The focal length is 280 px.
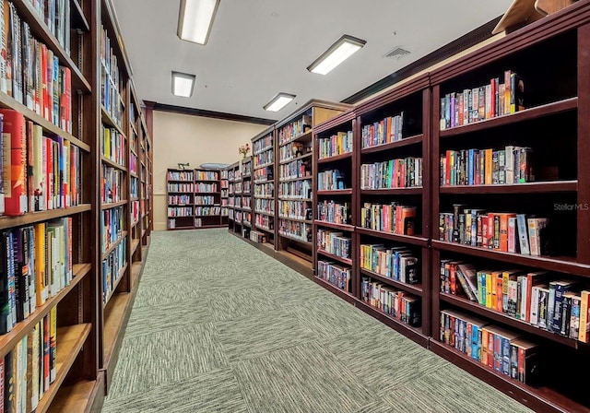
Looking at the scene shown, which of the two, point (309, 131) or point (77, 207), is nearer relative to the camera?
point (77, 207)

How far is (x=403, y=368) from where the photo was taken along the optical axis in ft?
5.03

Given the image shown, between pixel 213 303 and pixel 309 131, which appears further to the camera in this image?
pixel 309 131

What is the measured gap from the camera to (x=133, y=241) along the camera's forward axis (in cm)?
316

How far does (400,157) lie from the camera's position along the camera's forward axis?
2.37 meters

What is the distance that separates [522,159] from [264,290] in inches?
89.6

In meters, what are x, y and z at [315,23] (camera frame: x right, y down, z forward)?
(0.27, -2.42, 3.65)

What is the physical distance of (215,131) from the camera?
7.91m

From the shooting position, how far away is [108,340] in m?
1.54

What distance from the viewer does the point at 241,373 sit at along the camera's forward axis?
4.88ft

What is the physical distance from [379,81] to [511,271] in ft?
16.1

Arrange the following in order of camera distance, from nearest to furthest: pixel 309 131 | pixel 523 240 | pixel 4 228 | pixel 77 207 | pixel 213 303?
pixel 4 228, pixel 77 207, pixel 523 240, pixel 213 303, pixel 309 131

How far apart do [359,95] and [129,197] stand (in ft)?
17.1

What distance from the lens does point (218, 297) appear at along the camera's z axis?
2588mm

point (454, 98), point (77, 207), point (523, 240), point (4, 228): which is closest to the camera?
point (4, 228)

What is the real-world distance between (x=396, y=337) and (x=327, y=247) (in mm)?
1185

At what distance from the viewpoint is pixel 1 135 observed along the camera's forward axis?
0.63 metres

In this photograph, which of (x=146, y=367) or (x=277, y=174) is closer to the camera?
(x=146, y=367)

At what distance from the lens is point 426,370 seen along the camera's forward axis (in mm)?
1515

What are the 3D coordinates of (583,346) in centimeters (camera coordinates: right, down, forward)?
(119, 58, 114)

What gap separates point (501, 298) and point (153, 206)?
7.59 m

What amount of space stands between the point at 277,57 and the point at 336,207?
3.16 meters

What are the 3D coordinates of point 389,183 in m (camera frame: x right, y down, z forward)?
(0.73, -0.17, 2.13)
